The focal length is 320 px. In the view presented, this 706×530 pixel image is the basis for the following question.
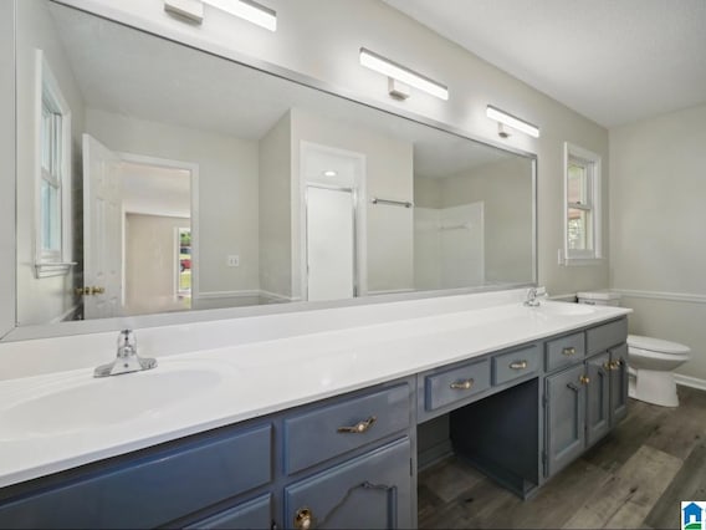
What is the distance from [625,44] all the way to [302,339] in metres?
2.55

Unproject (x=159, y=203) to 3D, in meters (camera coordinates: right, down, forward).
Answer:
(-0.67, -0.21, 1.12)

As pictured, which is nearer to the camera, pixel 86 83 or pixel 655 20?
pixel 86 83

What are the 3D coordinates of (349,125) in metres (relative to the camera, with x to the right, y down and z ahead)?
(-0.01, -0.66, 1.51)

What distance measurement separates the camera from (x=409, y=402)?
1.00m

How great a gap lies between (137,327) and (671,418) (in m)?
3.26

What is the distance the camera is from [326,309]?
1415 millimetres

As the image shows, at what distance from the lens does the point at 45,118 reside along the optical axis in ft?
3.11

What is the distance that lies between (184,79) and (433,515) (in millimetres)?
2032

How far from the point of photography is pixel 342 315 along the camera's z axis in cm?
144

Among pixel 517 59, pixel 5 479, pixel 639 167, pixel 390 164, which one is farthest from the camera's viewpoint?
pixel 639 167

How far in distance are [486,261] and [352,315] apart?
114cm

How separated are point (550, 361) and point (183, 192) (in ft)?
5.64

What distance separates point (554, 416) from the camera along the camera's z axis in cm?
151

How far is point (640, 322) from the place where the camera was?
9.75 feet

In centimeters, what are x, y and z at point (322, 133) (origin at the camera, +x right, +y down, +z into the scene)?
(-14, -59, 144)

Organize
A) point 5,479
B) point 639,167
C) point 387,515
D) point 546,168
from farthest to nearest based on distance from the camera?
point 639,167, point 546,168, point 387,515, point 5,479

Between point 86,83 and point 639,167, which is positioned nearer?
point 86,83

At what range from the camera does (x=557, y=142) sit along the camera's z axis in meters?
2.57

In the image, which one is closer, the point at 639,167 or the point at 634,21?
the point at 634,21

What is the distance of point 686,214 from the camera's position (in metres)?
2.69

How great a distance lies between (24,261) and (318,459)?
3.18ft

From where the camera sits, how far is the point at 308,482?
31.8 inches
